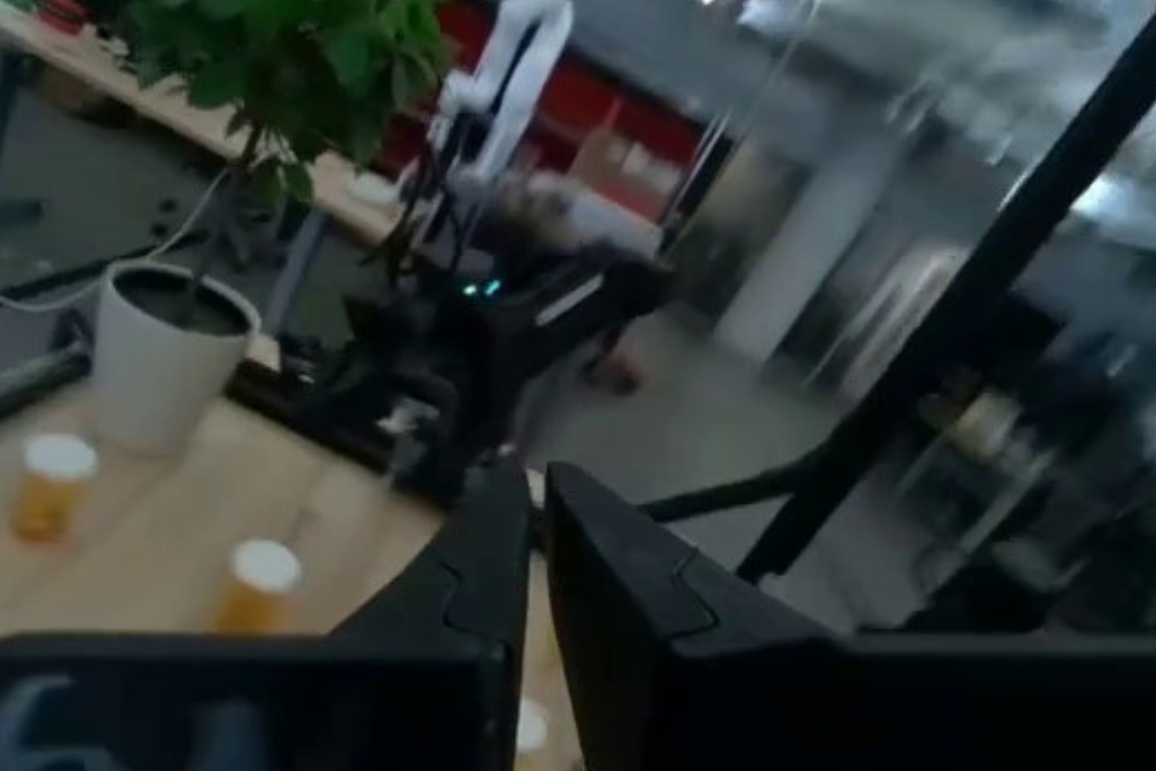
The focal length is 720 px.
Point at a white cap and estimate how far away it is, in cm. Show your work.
Position in the image: (265, 563)
Opposite edges: (232, 566), (299, 566)
Span in pixels = 299 - 232 = 67 px
True span ≈ 4.5 cm
Distance = focal length * true span / span in pixels = 720 * 4.5 / 67 = 48.4 cm
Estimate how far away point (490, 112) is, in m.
2.256
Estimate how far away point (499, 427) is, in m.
0.764
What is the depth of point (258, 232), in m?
3.869
